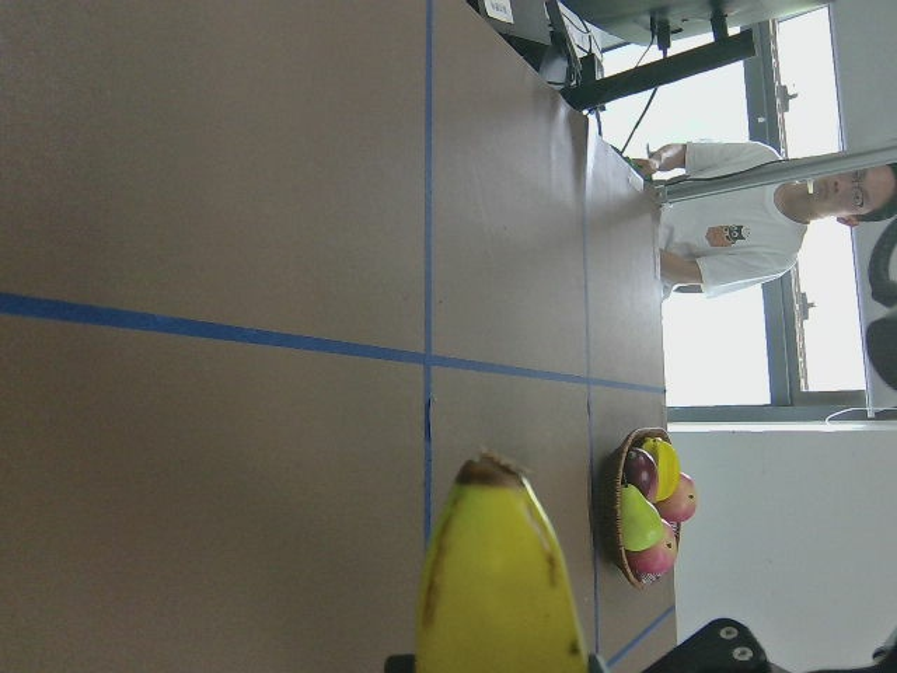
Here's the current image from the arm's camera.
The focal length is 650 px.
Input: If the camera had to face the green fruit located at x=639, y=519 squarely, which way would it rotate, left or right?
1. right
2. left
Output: 1
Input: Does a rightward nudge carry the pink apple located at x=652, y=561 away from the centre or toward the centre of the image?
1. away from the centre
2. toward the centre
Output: 1
